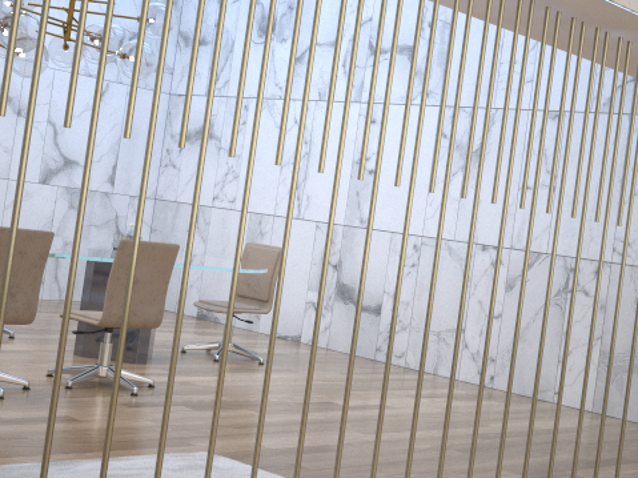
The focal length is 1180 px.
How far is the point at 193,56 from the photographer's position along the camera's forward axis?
13.4ft

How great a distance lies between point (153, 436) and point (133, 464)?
0.80 metres

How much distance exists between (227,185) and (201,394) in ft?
17.5

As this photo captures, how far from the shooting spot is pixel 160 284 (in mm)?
7812

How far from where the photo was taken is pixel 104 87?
43.3 feet

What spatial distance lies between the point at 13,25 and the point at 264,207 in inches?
359

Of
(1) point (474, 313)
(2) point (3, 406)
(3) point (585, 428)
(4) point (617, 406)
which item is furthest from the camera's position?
(1) point (474, 313)

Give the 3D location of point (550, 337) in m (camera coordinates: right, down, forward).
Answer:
(1.99, 0.84, 10.18)

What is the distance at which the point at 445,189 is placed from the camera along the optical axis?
17.1 feet

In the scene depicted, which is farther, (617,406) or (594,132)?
(617,406)

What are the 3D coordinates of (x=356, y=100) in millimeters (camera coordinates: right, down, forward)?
(377, -1403, 11896)

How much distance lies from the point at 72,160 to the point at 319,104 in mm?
2873

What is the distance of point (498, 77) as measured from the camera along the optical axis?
35.3ft

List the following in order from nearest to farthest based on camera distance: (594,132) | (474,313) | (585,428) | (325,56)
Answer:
(594,132) < (585,428) < (474,313) < (325,56)

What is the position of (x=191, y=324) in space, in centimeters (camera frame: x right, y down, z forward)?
(-135, 89, 1250)

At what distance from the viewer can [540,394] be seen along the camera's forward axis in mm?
10217

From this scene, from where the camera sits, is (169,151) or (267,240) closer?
(267,240)

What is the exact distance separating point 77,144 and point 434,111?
419 centimetres

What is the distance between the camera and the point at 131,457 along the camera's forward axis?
5.80m

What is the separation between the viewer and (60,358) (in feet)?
12.5

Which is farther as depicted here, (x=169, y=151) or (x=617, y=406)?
(x=169, y=151)

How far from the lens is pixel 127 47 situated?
827 cm

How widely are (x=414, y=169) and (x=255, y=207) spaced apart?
7803 millimetres
